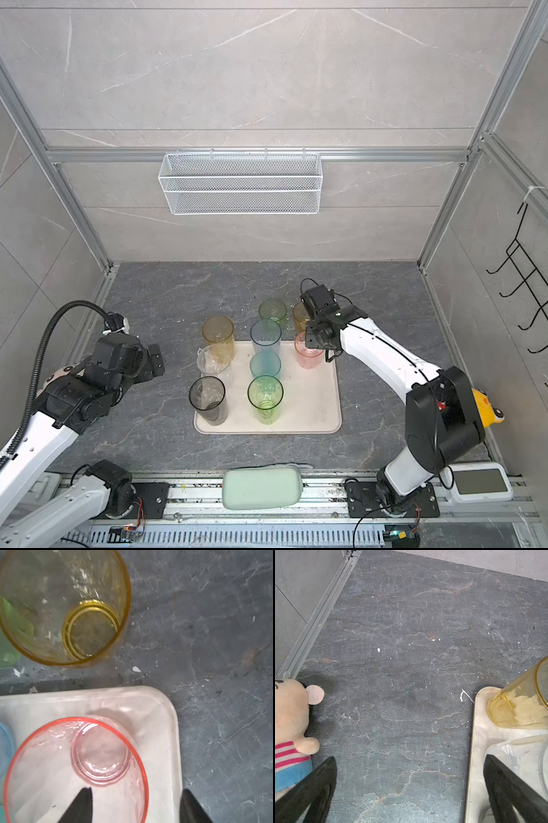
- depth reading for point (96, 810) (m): 0.21
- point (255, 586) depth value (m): 0.21
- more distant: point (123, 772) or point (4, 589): point (123, 772)
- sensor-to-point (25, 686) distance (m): 0.21
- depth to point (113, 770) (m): 0.21
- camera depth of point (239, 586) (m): 0.21
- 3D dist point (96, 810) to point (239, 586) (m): 0.27
